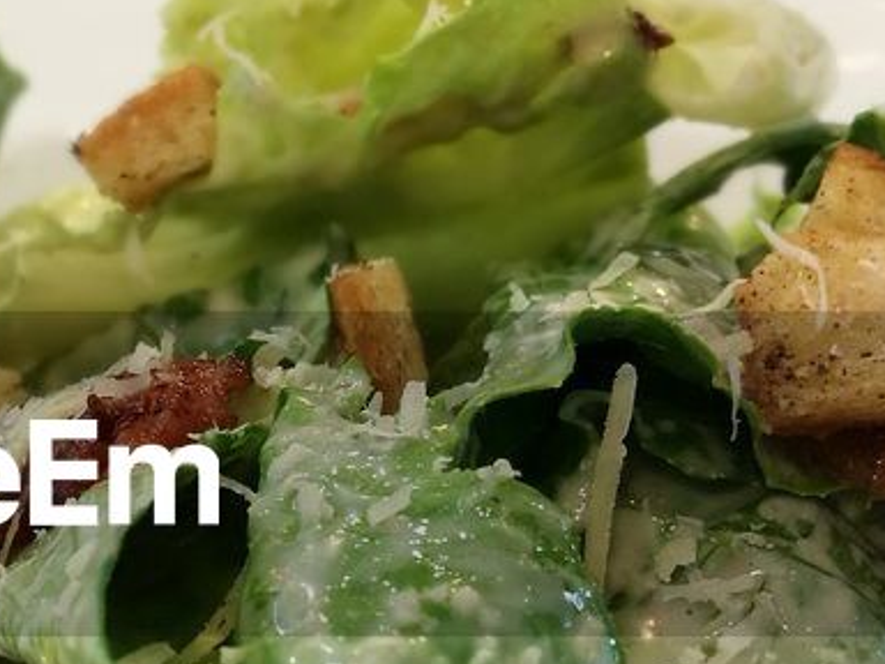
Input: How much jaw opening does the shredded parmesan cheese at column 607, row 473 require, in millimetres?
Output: 2 mm.
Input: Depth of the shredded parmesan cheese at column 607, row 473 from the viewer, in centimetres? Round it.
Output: 26 cm.
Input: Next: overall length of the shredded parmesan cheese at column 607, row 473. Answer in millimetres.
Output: 15 mm.
